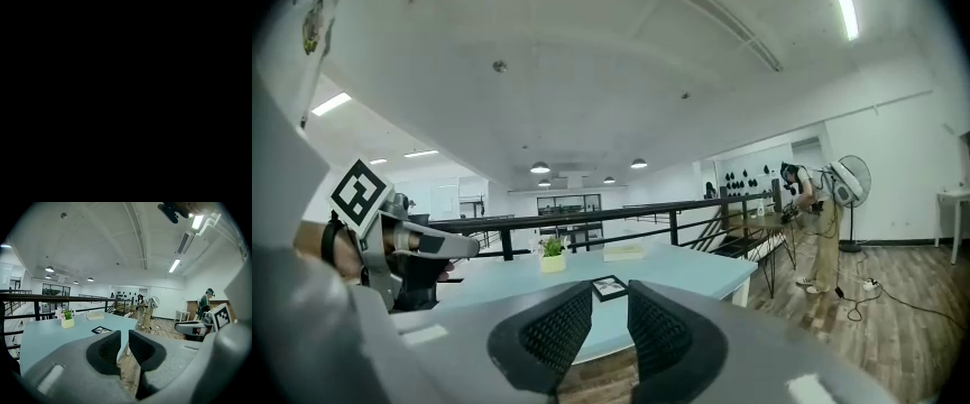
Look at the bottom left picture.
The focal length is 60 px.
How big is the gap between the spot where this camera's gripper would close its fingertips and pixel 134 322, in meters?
0.75

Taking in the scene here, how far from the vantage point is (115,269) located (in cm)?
429.2

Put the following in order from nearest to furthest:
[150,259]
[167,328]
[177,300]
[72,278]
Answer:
[167,328] < [150,259] < [177,300] < [72,278]

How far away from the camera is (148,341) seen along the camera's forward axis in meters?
0.06

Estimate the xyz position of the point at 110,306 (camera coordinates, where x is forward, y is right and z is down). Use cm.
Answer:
(172.9, -46.0, 16.0)

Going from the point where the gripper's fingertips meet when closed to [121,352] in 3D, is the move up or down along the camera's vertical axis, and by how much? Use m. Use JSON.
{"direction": "down", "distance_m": 0.254}

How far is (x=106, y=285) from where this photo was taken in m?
4.82

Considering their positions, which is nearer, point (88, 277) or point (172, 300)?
point (172, 300)

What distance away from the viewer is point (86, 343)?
5.3 centimetres

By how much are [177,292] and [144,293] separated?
260.7 centimetres

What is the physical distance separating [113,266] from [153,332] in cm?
455.6

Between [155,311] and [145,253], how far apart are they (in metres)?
3.49

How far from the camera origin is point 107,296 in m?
4.86

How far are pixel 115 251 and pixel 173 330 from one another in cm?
456.5

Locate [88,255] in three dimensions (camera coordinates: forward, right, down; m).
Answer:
(2.520, -2.117, -2.595)

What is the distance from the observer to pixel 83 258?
104.84 inches

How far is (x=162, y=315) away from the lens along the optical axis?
3.67 m

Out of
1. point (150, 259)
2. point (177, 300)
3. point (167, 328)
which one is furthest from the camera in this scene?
point (177, 300)

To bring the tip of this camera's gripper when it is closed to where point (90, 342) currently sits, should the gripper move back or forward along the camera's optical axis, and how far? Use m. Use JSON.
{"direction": "back", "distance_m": 0.055}

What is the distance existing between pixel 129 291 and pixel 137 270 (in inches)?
88.82

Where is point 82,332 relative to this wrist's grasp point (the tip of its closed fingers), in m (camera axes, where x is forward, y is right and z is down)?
(0.292, -0.369, 0.204)

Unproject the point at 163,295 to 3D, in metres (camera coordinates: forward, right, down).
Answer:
(3.713, 2.587, -0.421)

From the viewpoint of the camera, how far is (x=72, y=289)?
4589 mm

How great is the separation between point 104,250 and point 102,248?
22.1cm

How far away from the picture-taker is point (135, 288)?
5.54 metres

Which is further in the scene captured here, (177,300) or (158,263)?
(177,300)

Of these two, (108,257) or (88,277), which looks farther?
(88,277)
